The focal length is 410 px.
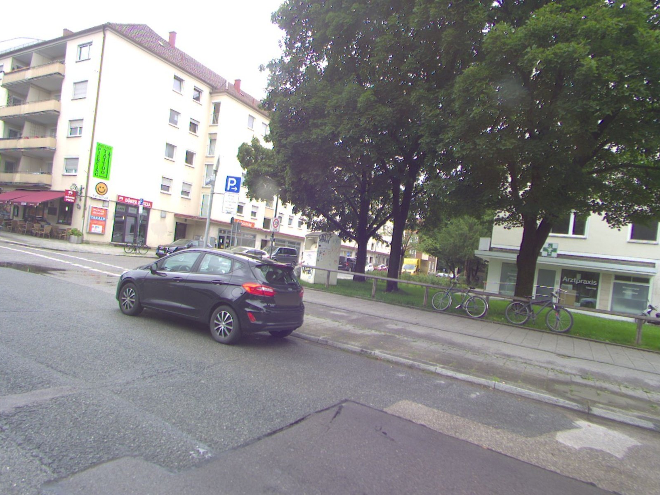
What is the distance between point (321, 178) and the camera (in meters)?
16.4

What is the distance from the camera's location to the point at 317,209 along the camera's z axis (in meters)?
21.4

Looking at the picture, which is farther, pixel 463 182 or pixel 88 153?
pixel 88 153

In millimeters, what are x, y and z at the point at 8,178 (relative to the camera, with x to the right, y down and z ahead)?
(-26766, -5488, 33892)

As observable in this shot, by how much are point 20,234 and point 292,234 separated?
2590 centimetres

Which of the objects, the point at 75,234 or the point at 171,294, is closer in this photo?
the point at 171,294

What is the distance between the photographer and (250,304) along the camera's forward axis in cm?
641

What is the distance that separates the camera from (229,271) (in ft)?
22.2

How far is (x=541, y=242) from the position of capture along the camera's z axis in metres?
13.3

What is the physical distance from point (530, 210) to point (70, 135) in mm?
32538

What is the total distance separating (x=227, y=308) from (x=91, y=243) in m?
27.4

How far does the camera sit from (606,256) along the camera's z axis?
76.7 ft

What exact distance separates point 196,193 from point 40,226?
1208 cm

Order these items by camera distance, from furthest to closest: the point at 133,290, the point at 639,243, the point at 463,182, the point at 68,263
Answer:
the point at 639,243
the point at 68,263
the point at 463,182
the point at 133,290

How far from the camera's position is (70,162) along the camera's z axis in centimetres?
3032

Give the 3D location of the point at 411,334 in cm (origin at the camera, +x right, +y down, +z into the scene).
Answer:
(184, 189, 917)

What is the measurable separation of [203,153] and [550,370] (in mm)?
35261

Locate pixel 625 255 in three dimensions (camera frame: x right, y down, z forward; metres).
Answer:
(16.61, 0.44, 22.93)

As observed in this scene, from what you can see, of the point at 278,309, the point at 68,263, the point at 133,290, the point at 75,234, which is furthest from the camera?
the point at 75,234

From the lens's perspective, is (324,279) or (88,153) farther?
(88,153)

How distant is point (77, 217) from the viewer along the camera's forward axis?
2921 cm

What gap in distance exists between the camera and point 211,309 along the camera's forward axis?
21.9 feet

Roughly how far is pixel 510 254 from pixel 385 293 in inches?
502
